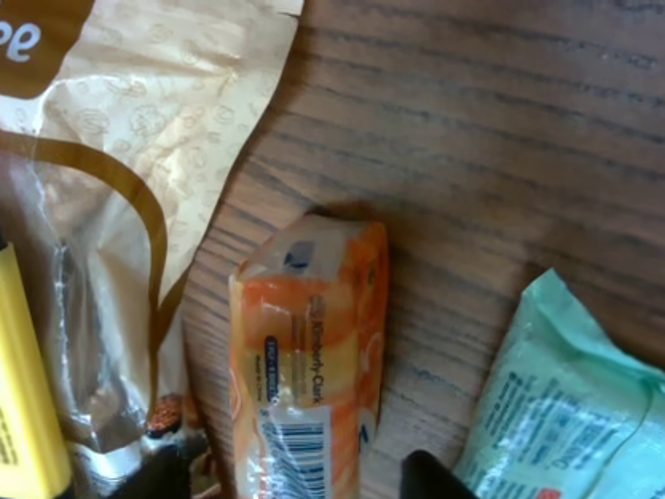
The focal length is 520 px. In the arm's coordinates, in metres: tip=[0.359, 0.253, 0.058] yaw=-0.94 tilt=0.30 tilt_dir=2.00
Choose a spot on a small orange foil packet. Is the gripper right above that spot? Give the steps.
Small orange foil packet: at (308, 367)
Spot straight below the gripper: (316, 436)
Error right in the image: about -0.002 m
Error up in the image: about 0.015 m
Image right, in the arm's axes = (cos(yaw), sin(yaw)) = (cos(-0.94), sin(-0.94)) = (0.590, -0.808)
Image up, in the arm's axes = (-sin(yaw), cos(yaw)) = (0.808, 0.590)
Move = error right * image right + error up * image up = -0.002 * (0.590, -0.808) + 0.015 * (0.808, 0.590) = (0.011, 0.010) m
Goal = tip + move = (0.359, 0.253) + (0.011, 0.010) = (0.370, 0.263) m
Distance to move = sqrt(0.011^2 + 0.010^2) = 0.015 m
Lined up (within 0.02 m)? 0.015 < 0.02, so yes
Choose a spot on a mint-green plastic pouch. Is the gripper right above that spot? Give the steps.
Mint-green plastic pouch: at (608, 431)
Spot straight below the gripper: (316, 436)
Error right in the image: about 0.058 m
Error up in the image: about -0.003 m
Image right, in the arm's axes = (cos(yaw), sin(yaw)) = (cos(-0.94), sin(-0.94)) = (0.590, -0.808)
Image up, in the arm's axes = (-sin(yaw), cos(yaw)) = (0.808, 0.590)
Move = error right * image right + error up * image up = 0.058 * (0.590, -0.808) + (-0.003) * (0.808, 0.590) = (0.032, -0.049) m
Goal = tip + move = (0.359, 0.253) + (0.032, -0.049) = (0.391, 0.204) m
Distance to move = sqrt(0.032^2 + (-0.049)^2) = 0.059 m
Lined up (within 0.02 m)? 0.059 >= 0.02, so no
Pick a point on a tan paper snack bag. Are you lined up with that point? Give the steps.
Tan paper snack bag: at (161, 144)
Spot straight below the gripper: (316, 436)
Error right in the image: about -0.048 m
Error up in the image: about 0.054 m
Image right, in the arm's axes = (cos(yaw), sin(yaw)) = (cos(-0.94), sin(-0.94)) = (0.590, -0.808)
Image up, in the arm's axes = (-sin(yaw), cos(yaw)) = (0.808, 0.590)
Move = error right * image right + error up * image up = -0.048 * (0.590, -0.808) + 0.054 * (0.808, 0.590) = (0.015, 0.071) m
Goal = tip + move = (0.359, 0.253) + (0.015, 0.071) = (0.374, 0.324) m
Distance to move = sqrt(0.015^2 + 0.071^2) = 0.073 m
Lined up (within 0.02 m)? 0.073 >= 0.02, so no
